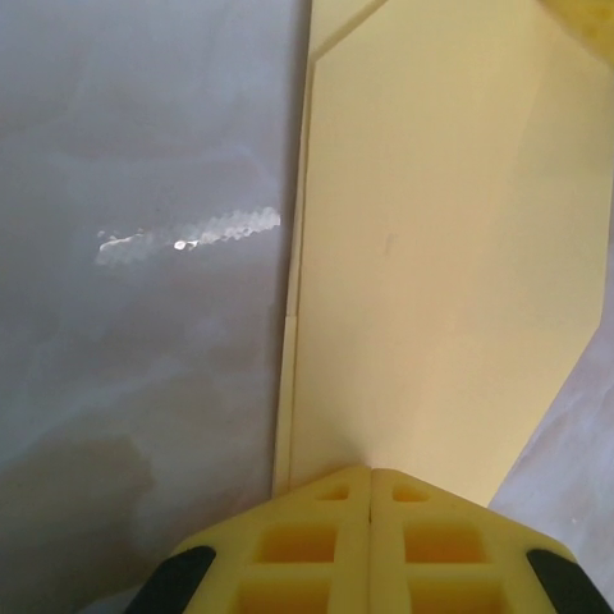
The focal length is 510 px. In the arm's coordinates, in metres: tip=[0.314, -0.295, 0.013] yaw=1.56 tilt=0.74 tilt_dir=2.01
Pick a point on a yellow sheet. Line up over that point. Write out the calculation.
Yellow sheet: pixel (458, 137)
Going straight down, the gripper lands at: (362, 489)
Offset right in the image ≈ 0.023 m
Offset up in the image ≈ 0.066 m
Image right, in the arm's axes = (cos(yaw), sin(yaw)) = (cos(1.56), sin(1.56)) = (0.011, 1.000)
Image up, in the arm's axes = (-sin(yaw), cos(yaw)) = (-1.000, 0.011)
Move = offset right × image right + offset up × image up = 0.023 × (0.011, 1.000) + 0.066 × (-1.000, 0.011) = (-0.066, 0.024) m
Goal = tip + move = (0.314, -0.295) + (-0.066, 0.024) = (0.248, -0.271) m
Distance to move = √((-0.066)² + 0.024²) = 0.070 m
Lined up before the move (within 0.02 m)? 0.070 ≥ 0.02, so no
